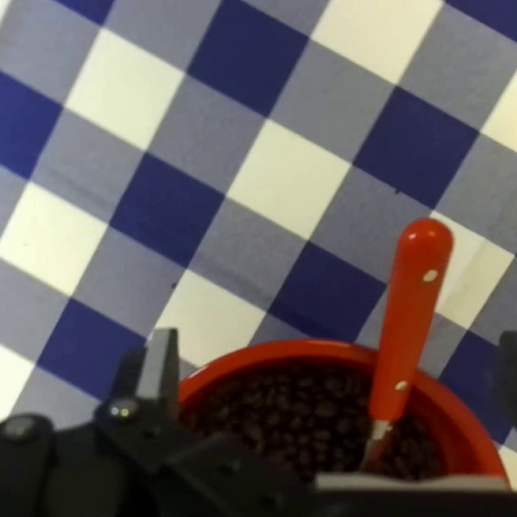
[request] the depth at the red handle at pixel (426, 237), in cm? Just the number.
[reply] 17.5
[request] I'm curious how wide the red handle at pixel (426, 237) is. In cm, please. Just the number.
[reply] 1.6
